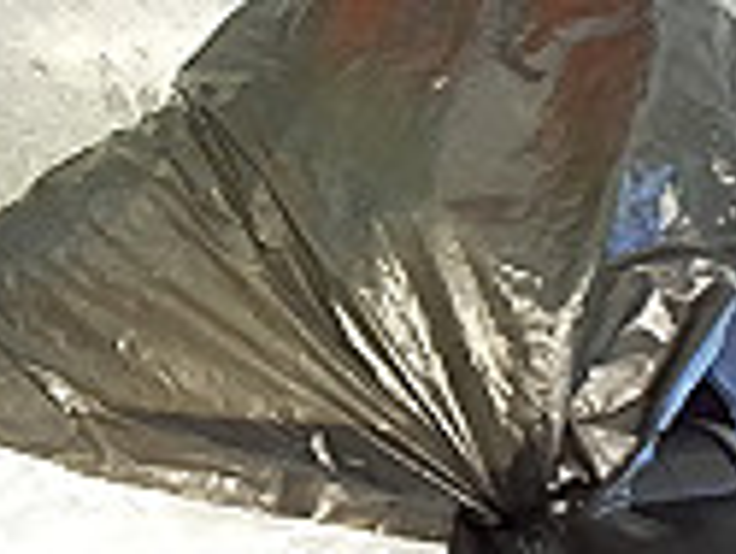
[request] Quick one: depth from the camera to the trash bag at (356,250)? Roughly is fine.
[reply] 14 cm
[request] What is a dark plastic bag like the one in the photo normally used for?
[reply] Holding trash
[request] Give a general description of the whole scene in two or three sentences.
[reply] A dark, shiny, thin plastic bag fills most of the view, gathered tightly near the bottom with folds fanning outward. Reddish patches show in its upper part and some blue shows on the right. A pale, bright surface is visible at the left corners.
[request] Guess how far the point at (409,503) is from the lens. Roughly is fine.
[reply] 14 cm
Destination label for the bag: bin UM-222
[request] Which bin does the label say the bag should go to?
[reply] Bin UM-222
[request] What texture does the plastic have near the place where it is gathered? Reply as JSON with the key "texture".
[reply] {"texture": "wrinkled"}
